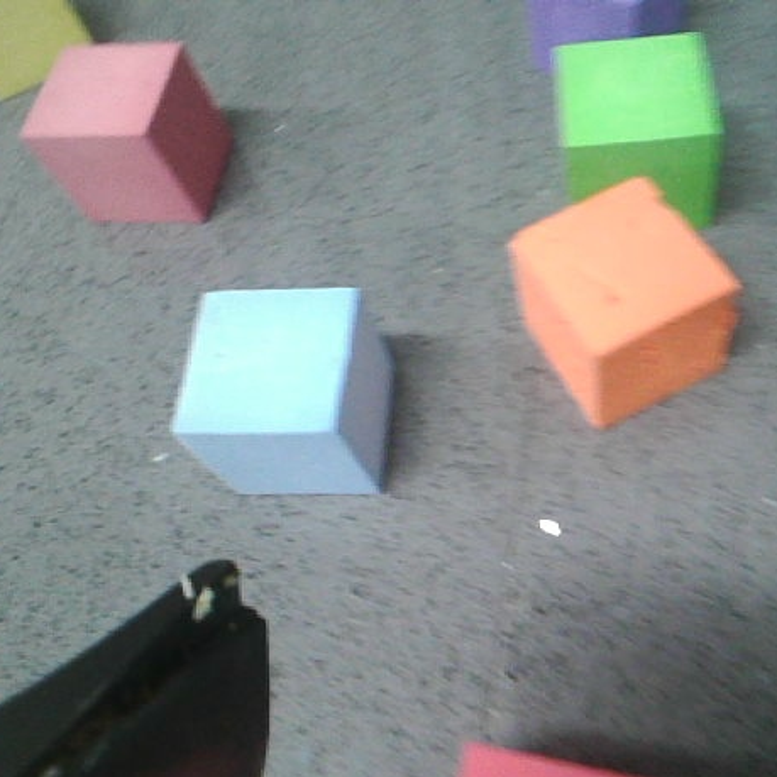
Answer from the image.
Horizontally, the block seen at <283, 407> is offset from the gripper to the left.
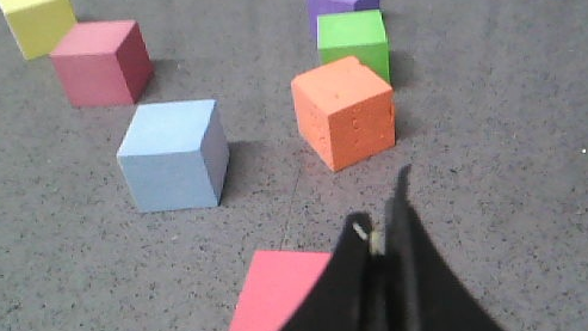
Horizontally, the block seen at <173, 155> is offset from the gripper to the left.
